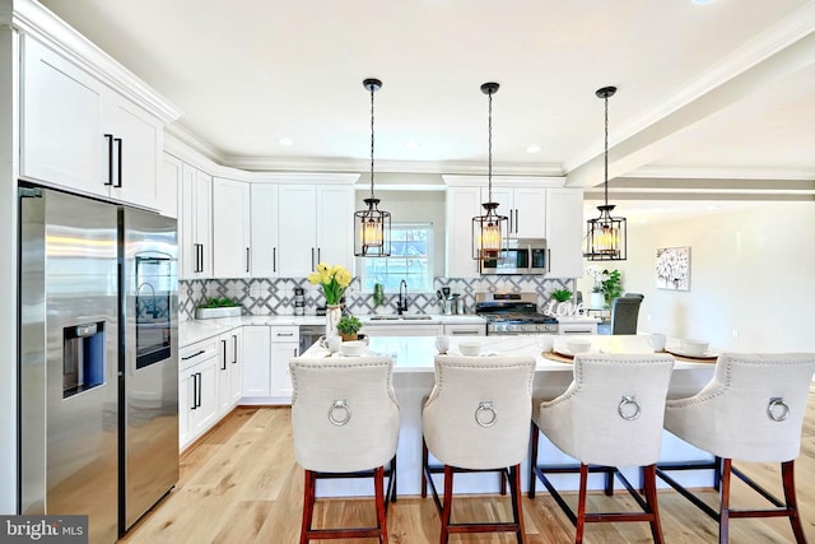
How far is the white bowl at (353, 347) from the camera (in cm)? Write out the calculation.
Opposite edges: (340, 348), (366, 348)
True size: about 14.2 cm
Size in pixels = 366 - 340 = 26 px
Focal length: about 410 px
Distance = focal length * true size / size in pixels = 410 * 14.2 / 26 = 223.9 cm
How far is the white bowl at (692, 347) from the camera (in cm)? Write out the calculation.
Opposite edges: (680, 345), (709, 348)
True size: about 17.5 cm
Size in pixels = sqrt((709 - 680)^2 + (348 - 345)^2) = 29 px
Distance = focal length * true size / size in pixels = 410 * 17.5 / 29 = 247.4 cm
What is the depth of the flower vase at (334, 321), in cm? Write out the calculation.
Opposite edges: (330, 304), (329, 339)
True size: about 24.3 cm
Size in pixels = sqrt((330 - 329)^2 + (339 - 304)^2) = 35 px
Distance = focal length * true size / size in pixels = 410 * 24.3 / 35 = 284.7 cm
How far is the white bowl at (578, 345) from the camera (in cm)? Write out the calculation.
Opposite edges: (566, 346), (591, 346)
True size: about 14.9 cm
Size in pixels = 591 - 566 = 25 px
Distance = focal length * true size / size in pixels = 410 * 14.9 / 25 = 244.4 cm
